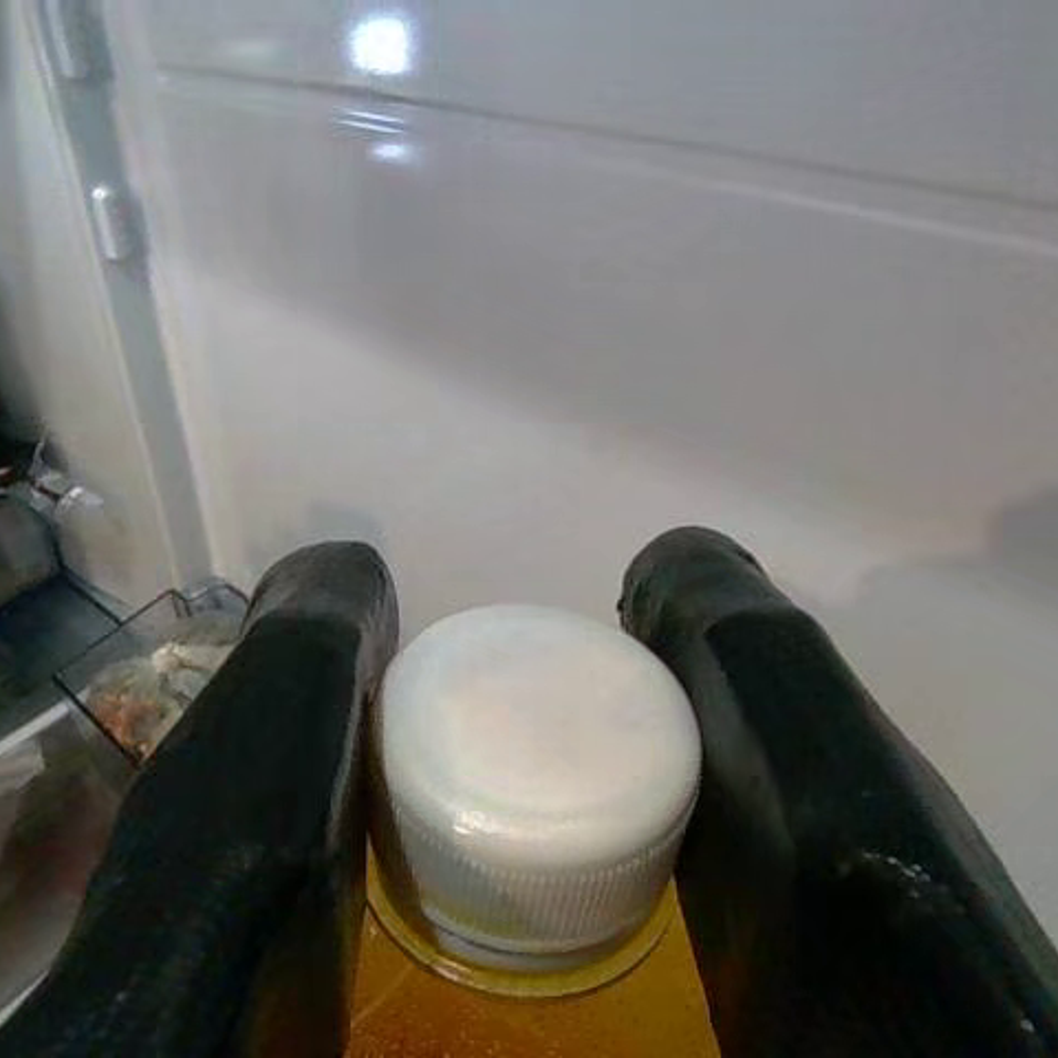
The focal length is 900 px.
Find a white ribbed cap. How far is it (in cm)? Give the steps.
Pixel: (538, 739)
Opposite edges: (538, 607), (538, 968)
Size in pixels = 968 - 607 = 361 px
Actual size ≈ 2.9 cm
Depth = focal length · actual size / size in pixels = 900 · 2.9 / 361 = 7.2 cm
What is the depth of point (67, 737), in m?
0.647
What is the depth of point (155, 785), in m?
0.060
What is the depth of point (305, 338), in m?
0.390
